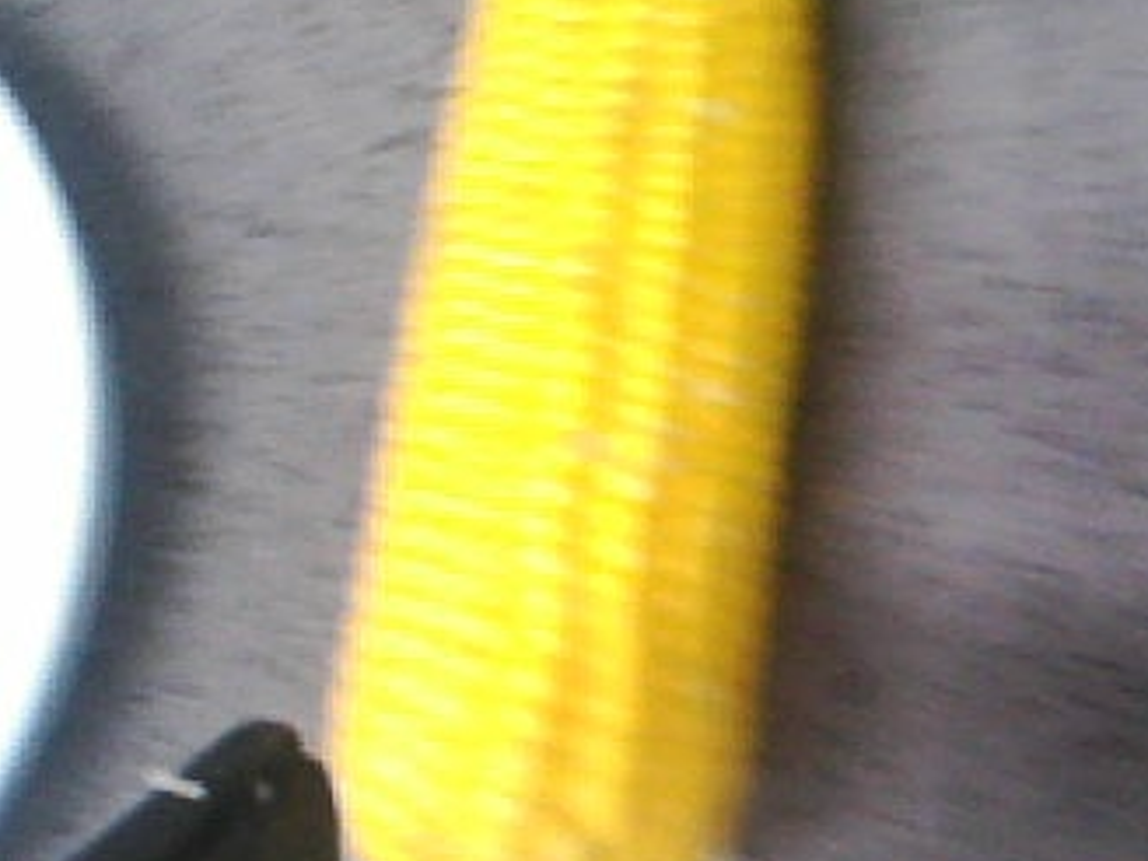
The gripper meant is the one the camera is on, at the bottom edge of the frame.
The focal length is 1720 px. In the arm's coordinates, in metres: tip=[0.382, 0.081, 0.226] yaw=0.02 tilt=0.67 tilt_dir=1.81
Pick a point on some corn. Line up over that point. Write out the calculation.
Corn: at (544, 705)
Going straight down, the gripper lands at: (1016, 856)
Gap right in the picture ≈ -0.047 m
Gap up in the picture ≈ 0.016 m
Picture right, in the arm's axes = (cos(yaw), sin(yaw)) = (cos(0.02), sin(0.02)) = (1.000, 0.020)
Picture up, in the arm's axes = (-sin(yaw), cos(yaw)) = (-0.020, 1.000)
Move = gap right * picture right + gap up * picture up = -0.047 * (1.000, 0.020) + 0.016 * (-0.020, 1.000) = (-0.047, 0.015) m
New position = tip + move = (0.382, 0.081) + (-0.047, 0.015) = (0.335, 0.096) m
Distance to move = sqrt((-0.047)^2 + 0.015^2) = 0.049 m
Lined up before the move (within 0.02 m)? 0.049 >= 0.02, so no
